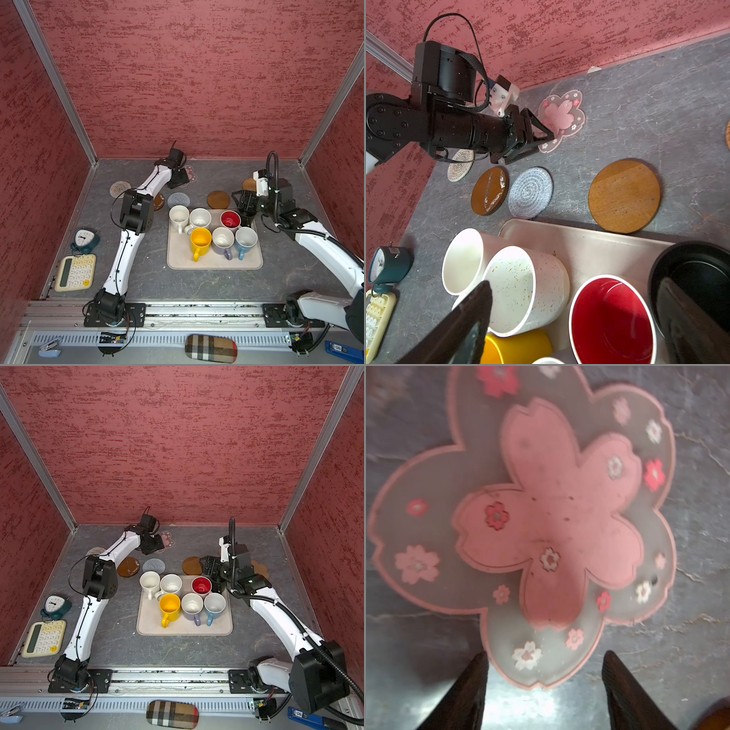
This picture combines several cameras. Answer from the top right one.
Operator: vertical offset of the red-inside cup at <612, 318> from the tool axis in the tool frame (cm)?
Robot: 17.1 down
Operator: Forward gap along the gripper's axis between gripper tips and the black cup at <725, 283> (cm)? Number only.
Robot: 8.6
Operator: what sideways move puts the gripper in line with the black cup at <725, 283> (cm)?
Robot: 16.2 to the right
